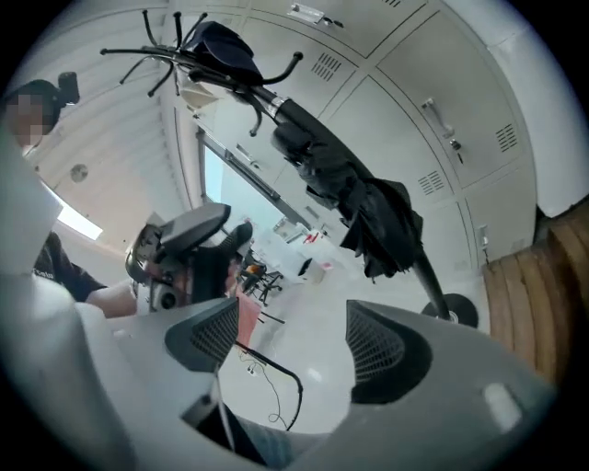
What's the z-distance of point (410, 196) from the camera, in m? approx. 0.361 meters
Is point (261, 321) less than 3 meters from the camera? yep
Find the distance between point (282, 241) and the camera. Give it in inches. approx. 69.0 inches
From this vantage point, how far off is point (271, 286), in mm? approx. 2317 millimeters
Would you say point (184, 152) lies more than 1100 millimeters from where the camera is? yep
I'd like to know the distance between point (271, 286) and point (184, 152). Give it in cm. approx. 262.8 centimeters
